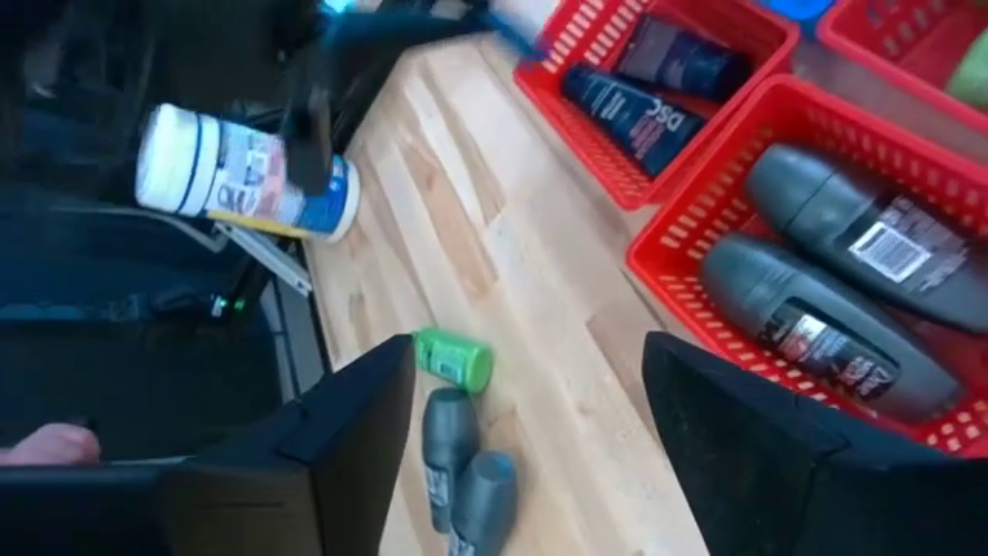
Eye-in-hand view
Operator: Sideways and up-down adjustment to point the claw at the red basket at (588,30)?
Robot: 0.055 m to the right and 0.093 m up.
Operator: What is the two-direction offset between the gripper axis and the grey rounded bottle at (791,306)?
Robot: 0.121 m to the right and 0.033 m down.
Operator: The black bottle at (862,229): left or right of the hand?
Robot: Right.
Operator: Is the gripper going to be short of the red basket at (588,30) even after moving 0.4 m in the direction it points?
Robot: No.
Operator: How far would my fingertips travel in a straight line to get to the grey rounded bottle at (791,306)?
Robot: 0.163 m.
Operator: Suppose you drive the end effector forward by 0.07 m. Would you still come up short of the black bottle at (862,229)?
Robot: Yes.
